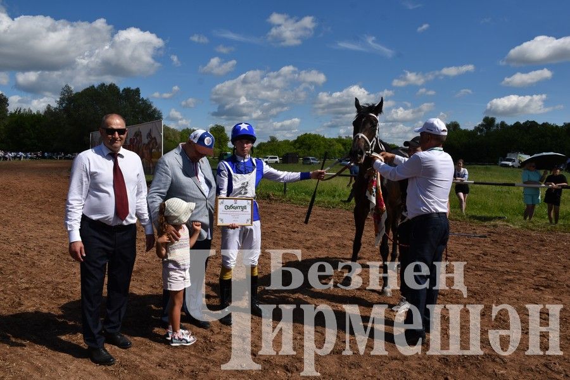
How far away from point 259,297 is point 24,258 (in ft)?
13.7

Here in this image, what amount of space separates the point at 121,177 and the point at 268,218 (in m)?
8.80

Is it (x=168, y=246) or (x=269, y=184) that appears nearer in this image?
(x=168, y=246)

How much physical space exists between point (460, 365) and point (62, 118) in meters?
84.2

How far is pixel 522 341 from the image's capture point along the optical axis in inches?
185

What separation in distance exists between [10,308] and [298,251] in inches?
199

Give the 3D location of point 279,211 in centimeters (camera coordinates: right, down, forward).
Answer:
(-17, 68, 1424)

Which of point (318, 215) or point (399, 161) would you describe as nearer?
point (399, 161)

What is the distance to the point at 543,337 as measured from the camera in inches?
190

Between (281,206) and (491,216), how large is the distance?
6.79 m

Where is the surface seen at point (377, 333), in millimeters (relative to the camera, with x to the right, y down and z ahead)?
(1021, 1578, 4867)

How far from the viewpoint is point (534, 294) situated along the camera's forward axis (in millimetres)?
6332

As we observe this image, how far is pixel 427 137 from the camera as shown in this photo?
4562 millimetres

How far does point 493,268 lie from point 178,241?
19.5 ft

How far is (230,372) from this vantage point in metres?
3.88

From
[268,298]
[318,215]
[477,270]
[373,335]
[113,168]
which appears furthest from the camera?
[318,215]

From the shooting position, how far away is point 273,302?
573cm

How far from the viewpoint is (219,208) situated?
4574 mm

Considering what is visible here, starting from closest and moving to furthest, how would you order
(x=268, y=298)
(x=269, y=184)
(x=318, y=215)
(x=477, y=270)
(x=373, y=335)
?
(x=373, y=335) → (x=268, y=298) → (x=477, y=270) → (x=318, y=215) → (x=269, y=184)

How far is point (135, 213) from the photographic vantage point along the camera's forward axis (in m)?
4.16

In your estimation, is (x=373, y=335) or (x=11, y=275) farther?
(x=11, y=275)

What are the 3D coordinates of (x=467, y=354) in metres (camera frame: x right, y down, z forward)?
(1.80, 1.62, 4.37)

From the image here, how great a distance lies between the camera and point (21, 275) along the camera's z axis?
6328 millimetres
